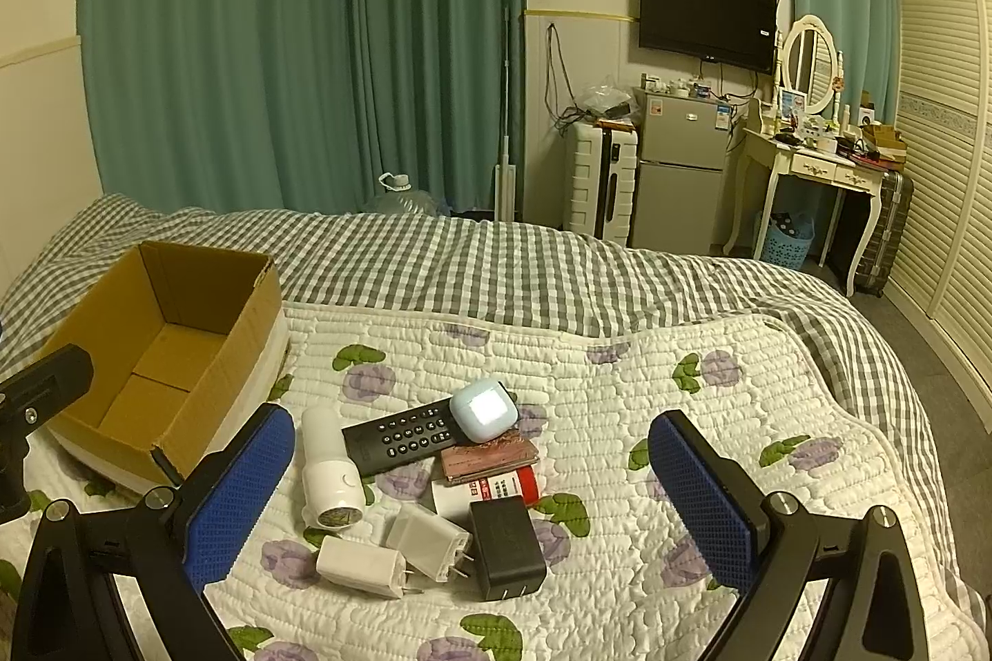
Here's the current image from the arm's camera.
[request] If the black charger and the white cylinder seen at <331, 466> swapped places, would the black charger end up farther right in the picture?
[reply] no
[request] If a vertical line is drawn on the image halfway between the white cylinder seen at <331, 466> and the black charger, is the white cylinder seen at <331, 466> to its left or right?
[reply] left
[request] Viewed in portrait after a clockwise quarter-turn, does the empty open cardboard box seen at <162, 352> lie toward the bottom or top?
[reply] top
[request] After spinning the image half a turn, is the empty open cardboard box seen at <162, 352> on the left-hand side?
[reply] no
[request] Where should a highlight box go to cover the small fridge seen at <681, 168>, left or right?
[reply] right
